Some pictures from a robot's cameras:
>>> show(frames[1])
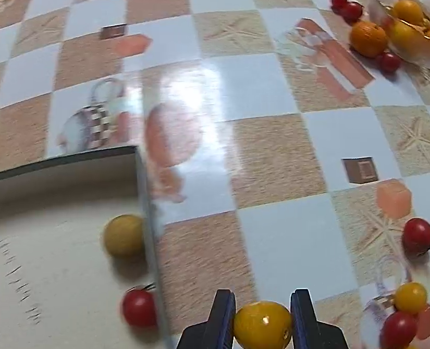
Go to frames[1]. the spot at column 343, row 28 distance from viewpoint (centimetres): 28.3
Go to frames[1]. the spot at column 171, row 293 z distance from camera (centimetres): 17.6
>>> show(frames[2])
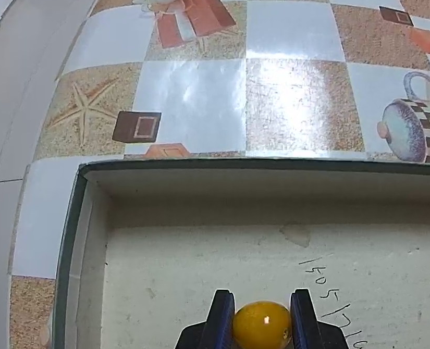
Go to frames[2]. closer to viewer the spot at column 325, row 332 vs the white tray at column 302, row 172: spot at column 325, row 332
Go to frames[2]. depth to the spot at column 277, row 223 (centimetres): 13.7
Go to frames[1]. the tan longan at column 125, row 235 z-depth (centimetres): 16.5
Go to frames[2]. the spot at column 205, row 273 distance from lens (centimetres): 13.3
